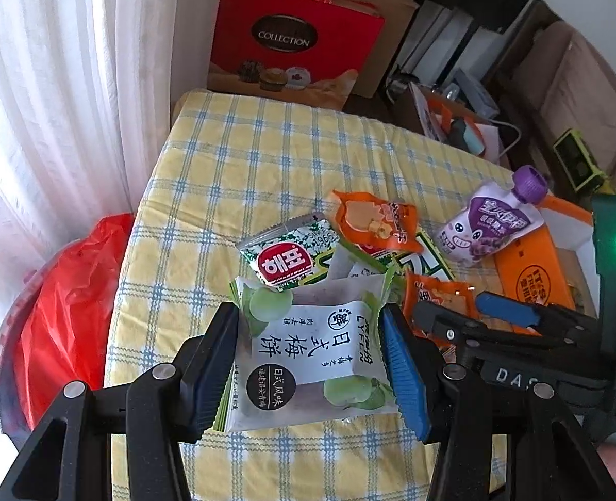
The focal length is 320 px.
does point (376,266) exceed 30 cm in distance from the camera No
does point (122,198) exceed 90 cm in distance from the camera No
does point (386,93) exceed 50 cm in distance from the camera Yes
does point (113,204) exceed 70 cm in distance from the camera No
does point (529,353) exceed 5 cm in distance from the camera Yes
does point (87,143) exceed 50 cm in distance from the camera No
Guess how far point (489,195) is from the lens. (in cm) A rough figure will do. 22 cm
